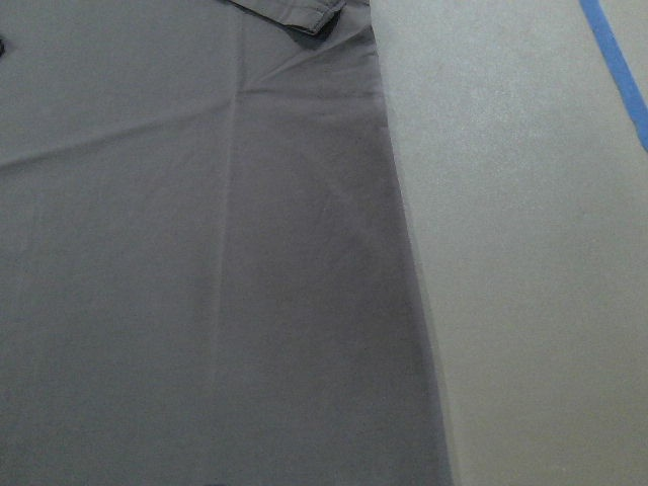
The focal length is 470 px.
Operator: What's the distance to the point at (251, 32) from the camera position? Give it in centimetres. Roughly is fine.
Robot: 37 cm
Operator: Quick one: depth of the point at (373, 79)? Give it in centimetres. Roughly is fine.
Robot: 32 cm
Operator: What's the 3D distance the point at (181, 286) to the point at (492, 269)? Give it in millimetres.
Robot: 193 mm
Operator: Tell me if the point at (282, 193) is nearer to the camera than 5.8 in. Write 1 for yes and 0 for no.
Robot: 0
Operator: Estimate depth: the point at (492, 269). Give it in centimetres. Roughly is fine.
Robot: 25 cm
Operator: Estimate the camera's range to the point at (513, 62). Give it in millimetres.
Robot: 292 mm
